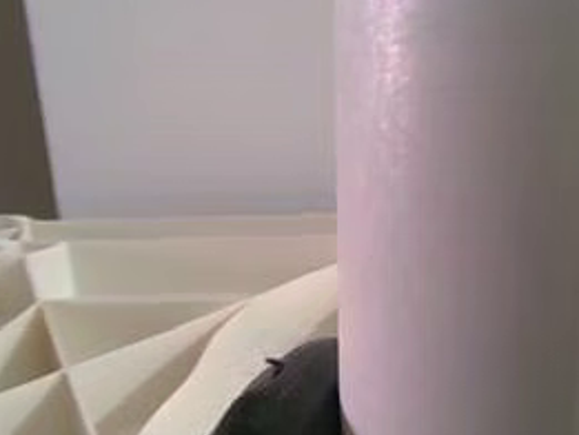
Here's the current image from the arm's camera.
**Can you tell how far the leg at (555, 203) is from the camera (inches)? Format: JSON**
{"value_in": 2.2}

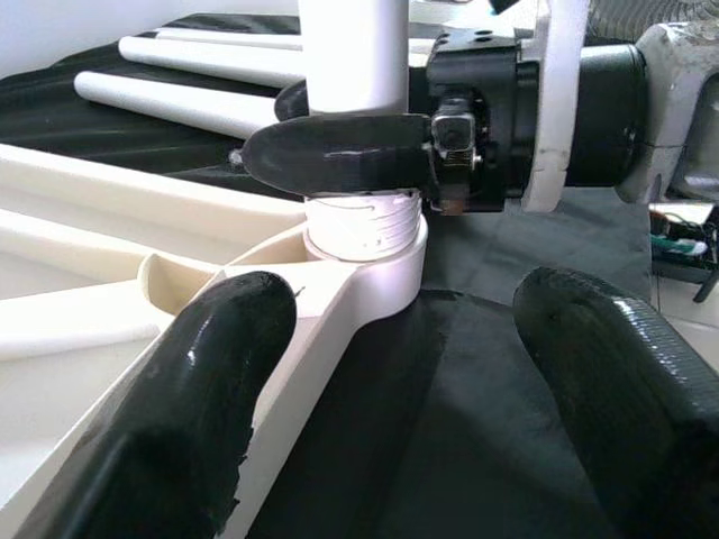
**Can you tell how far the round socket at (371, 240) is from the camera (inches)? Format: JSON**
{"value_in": 7.1}

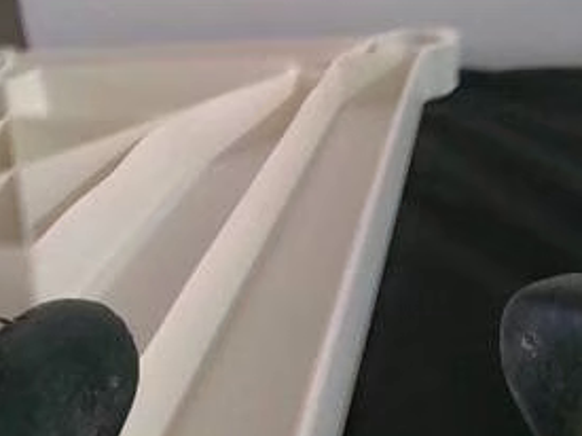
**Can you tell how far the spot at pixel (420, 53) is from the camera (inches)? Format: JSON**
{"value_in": 20.5}

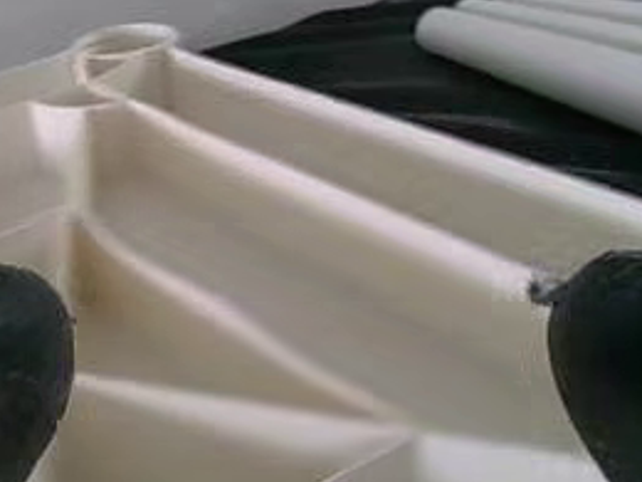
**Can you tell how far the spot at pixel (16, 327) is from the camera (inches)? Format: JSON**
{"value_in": 3.4}

